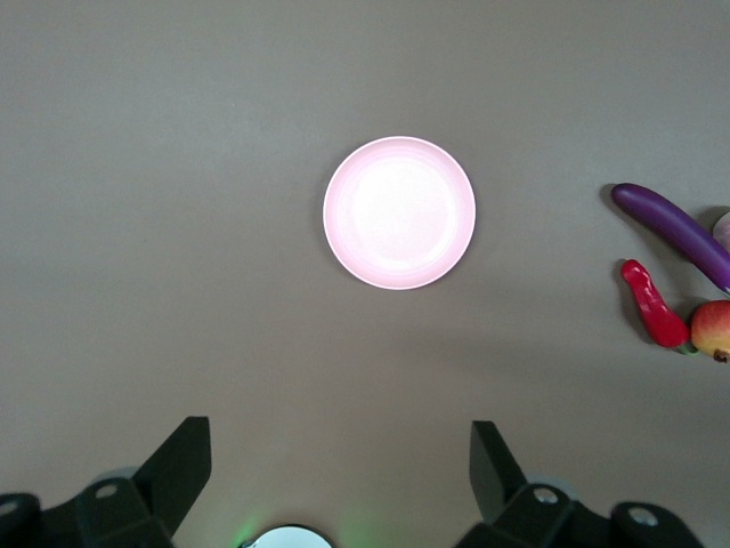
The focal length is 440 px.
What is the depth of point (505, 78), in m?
0.568
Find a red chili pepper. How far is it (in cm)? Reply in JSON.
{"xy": [667, 330], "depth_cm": 58.4}
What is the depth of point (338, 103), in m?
0.578
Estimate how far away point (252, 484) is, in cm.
67.5
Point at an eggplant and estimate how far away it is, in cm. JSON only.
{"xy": [647, 206], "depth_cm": 55.2}
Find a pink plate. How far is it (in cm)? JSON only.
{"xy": [399, 199], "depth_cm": 59.0}
